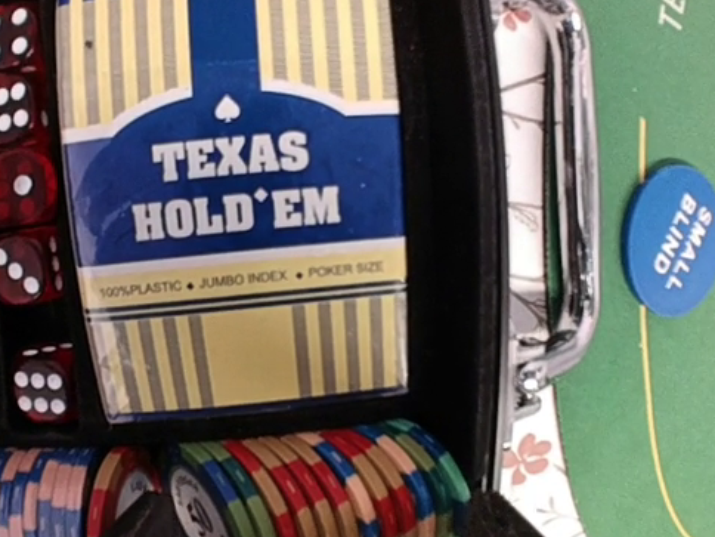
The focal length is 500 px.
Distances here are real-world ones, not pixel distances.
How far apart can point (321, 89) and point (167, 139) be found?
1.18 inches

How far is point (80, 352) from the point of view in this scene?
0.092 metres

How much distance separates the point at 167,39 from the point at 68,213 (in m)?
0.038

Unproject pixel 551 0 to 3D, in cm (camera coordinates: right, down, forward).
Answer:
(5.1, -6.7, 11.0)

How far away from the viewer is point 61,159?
0.083 m

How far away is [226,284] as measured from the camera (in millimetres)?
93

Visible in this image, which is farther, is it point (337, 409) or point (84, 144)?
point (337, 409)

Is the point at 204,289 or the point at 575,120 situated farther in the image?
the point at 575,120

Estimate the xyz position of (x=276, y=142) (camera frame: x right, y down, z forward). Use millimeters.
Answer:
(-15, -23, 90)

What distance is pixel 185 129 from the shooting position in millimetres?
86

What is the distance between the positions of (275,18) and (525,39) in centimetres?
7.5

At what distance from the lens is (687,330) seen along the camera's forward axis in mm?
150

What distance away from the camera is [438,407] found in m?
0.105

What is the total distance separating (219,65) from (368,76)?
0.028 m

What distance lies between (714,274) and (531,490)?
9.6cm

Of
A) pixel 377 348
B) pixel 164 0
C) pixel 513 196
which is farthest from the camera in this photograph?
pixel 513 196

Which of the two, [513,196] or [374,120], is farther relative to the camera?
[513,196]

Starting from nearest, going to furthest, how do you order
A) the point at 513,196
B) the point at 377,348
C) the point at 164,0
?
1. the point at 164,0
2. the point at 377,348
3. the point at 513,196

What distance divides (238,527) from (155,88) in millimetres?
85

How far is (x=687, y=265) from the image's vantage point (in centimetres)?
14.1

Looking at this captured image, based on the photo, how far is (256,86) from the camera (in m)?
0.087

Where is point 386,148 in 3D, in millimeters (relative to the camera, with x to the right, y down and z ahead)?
(6, -23, 94)

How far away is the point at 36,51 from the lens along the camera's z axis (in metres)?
0.084
